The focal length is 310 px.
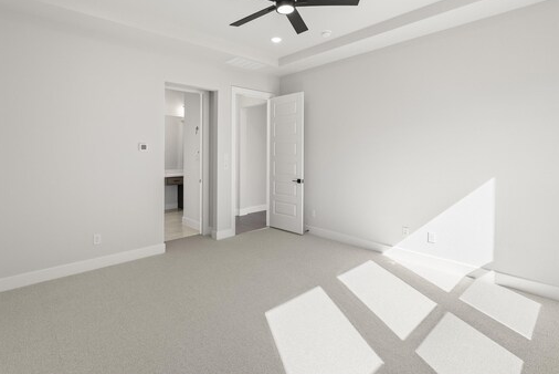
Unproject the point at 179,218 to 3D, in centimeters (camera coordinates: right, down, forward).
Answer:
(-205, 63, 644)

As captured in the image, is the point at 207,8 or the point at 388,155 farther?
the point at 388,155

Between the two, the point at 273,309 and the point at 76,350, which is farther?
the point at 273,309

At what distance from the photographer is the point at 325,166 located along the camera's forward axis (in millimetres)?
5069

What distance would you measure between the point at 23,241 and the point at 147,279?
129 cm

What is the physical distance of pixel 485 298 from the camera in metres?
3.04

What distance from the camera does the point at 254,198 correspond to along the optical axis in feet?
24.4

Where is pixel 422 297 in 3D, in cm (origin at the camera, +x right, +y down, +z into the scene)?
(137, 104, 307)

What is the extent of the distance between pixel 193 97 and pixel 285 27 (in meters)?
2.32

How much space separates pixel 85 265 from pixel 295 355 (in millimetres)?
2767

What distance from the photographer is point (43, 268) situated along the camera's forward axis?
3.38 metres

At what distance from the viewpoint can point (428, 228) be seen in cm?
391

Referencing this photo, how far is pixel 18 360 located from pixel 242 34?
12.4 feet

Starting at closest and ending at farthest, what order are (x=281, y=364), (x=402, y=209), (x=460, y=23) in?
(x=281, y=364) → (x=460, y=23) → (x=402, y=209)

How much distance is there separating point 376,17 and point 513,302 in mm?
3189

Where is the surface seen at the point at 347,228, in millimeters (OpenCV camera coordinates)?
(1034, 617, 4823)

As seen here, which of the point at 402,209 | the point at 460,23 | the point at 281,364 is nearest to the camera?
the point at 281,364

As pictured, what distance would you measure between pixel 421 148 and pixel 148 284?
11.5 feet

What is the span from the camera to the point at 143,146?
13.2ft

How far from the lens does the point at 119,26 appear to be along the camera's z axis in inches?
129

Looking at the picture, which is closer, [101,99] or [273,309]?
[273,309]

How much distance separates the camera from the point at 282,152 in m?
5.49

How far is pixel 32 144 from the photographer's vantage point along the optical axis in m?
3.21
